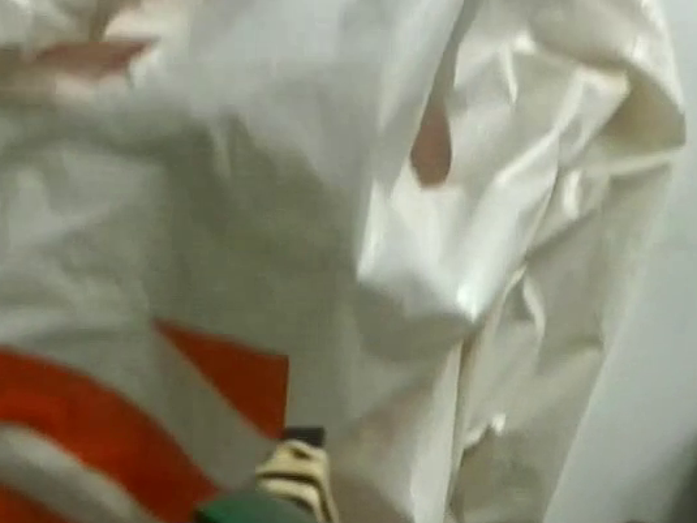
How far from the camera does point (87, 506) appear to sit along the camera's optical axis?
26.3 cm

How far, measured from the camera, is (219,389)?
0.266 m

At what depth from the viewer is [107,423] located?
268 mm

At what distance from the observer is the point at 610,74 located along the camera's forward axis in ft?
1.025

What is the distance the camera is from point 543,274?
12.69 inches

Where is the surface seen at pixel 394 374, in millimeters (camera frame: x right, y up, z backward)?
(12, -31, -257)

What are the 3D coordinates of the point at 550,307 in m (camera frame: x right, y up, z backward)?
(0.069, -0.016, -0.324)

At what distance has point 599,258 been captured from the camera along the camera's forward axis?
32.7cm

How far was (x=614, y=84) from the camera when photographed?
31.1cm

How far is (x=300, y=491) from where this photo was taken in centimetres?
13.3
